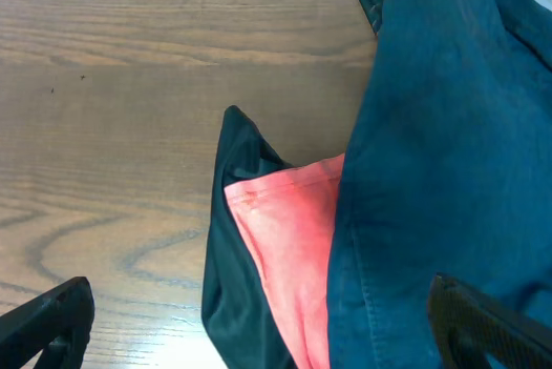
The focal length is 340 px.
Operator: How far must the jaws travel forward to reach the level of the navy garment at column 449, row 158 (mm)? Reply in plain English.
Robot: Moving straight along its axis, the tool tip reaches the level of the navy garment at column 449, row 158 after 189 millimetres.
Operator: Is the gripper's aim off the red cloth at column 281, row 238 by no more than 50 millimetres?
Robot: no
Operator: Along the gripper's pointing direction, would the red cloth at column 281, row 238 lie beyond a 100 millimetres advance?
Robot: yes
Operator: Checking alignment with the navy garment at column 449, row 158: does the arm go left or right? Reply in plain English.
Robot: Relative to my fingers, the navy garment at column 449, row 158 is on my right.
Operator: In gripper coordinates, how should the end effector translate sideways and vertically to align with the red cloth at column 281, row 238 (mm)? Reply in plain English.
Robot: The in-plane displacement from the gripper axis to the red cloth at column 281, row 238 amounts to 21 millimetres right and 104 millimetres down.
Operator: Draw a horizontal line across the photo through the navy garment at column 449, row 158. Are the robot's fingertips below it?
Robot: Yes.
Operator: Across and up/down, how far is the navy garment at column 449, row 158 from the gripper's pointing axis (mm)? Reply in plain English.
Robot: The sideways and vertical offset from the gripper's axis to the navy garment at column 449, row 158 is 156 millimetres right and 29 millimetres down.
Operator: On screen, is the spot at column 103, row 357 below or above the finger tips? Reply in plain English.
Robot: In the picture, the spot at column 103, row 357 is below the finger tips.
